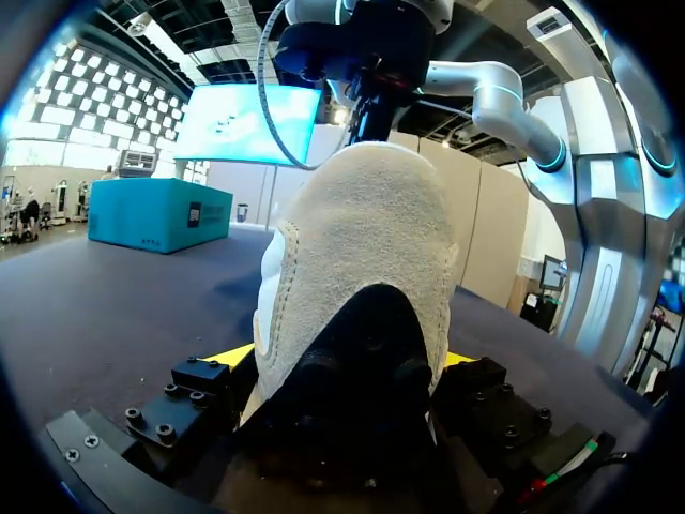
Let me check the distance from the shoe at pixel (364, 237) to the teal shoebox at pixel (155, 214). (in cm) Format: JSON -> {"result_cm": 42.6}
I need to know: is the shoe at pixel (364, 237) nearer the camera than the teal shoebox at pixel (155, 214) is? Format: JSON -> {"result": true}
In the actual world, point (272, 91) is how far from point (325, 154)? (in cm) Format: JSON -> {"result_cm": 96.4}
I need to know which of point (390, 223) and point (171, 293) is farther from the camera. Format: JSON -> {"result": "point (171, 293)"}
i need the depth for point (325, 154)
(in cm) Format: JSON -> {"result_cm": 214.8}
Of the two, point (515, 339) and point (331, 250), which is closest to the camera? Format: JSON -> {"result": "point (331, 250)"}
